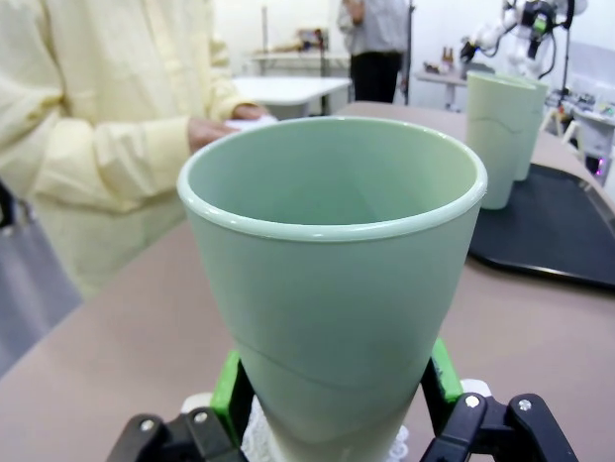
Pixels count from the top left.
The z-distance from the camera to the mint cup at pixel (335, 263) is 2.4 in.
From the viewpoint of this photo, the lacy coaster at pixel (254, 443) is 6.9 in away.
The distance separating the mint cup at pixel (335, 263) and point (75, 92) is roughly 20.1 in.
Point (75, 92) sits 15.8 in from the camera.
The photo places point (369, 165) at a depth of 4.7 in.
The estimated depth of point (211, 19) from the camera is 24.3 in.
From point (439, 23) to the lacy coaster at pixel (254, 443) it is 120.7 in.
